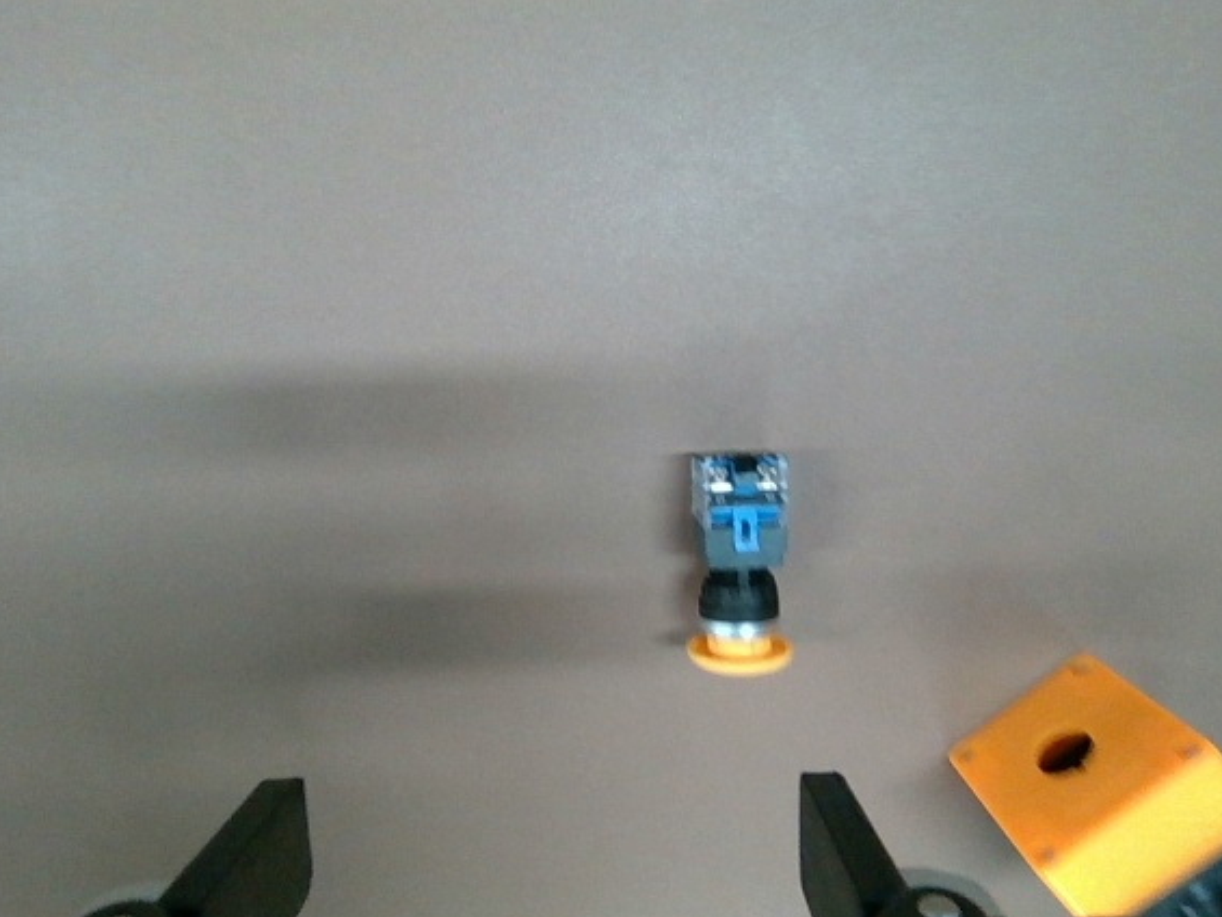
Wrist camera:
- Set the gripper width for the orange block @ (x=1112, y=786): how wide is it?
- Looks like 7.1 centimeters.
